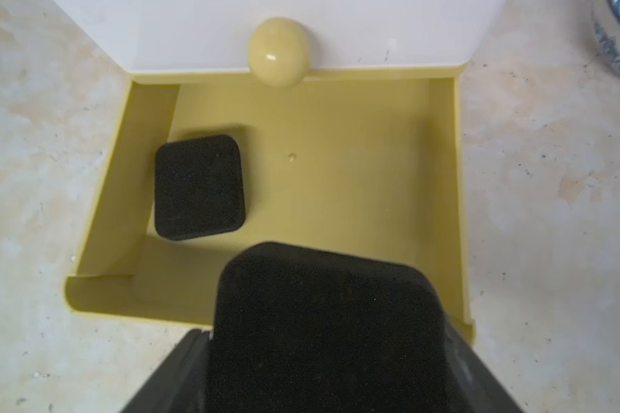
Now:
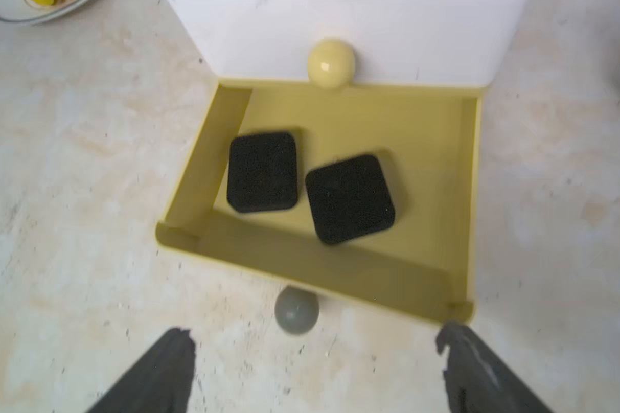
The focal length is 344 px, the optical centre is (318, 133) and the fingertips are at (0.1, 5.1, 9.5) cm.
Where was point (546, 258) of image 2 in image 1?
[527, 244]
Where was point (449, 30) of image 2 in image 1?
[433, 3]
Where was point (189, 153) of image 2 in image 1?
[105, 169]
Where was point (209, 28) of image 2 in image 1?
[101, 10]
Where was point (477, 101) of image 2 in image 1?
[454, 81]
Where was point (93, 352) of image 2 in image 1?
out of view
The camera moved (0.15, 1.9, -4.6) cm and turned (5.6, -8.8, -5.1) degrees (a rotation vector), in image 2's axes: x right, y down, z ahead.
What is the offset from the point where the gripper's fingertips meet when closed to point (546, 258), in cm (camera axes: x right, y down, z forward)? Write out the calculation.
Same point in image 1: (527, 244)
Lens distortion: small
Without the rotation = (527, 244) rotated by (-5.6, 8.8, 5.1) degrees = (604, 322)
Disparity in y = 322 - 258 = 64 px
Pixels from centre = 322 - 133 = 189 px
Depth = (focal length * move down - pixels from centre * move ahead) / disparity = (344 * 1.9 - 189 * (-4.6)) / 64 = (653.6 - (-869.4)) / 64 = 1523 / 64 = 23.8 cm
Right of the camera ~ 15.8 cm
Down from the camera ~ 8.0 cm
From the fingertips = (right, down, depth) - fingertips = (15.8, 8.0, 23.8) - (0.1, 5.1, 9.5) = (15.7, 2.9, 14.3) cm
Would closing now pinch that exact spot? no
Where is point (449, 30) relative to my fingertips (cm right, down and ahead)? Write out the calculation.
Same point in image 1: (433, 3)
Lens distortion: small
Without the rotation = (433, 3) rotated by (-5.6, 8.8, 5.1) degrees = (501, 46)
Disparity in x = 501 - 449 = 52 px
Pixels from centre = 501 - 318 = 183 px
Depth = (focal length * move right - pixels from centre * move ahead) / disparity = (344 * 0.15 - 183 * (-4.6)) / 52 = (51.6 - (-841.8)) / 52 = 893.4 / 52 = 17.2 cm
Right of the camera ~ 6.6 cm
Down from the camera ~ -4.8 cm
From the fingertips = (right, down, depth) - fingertips = (6.6, -4.8, 17.2) - (0.1, 5.1, 9.5) = (6.5, -9.9, 7.7) cm
Would closing now pinch that exact spot? no
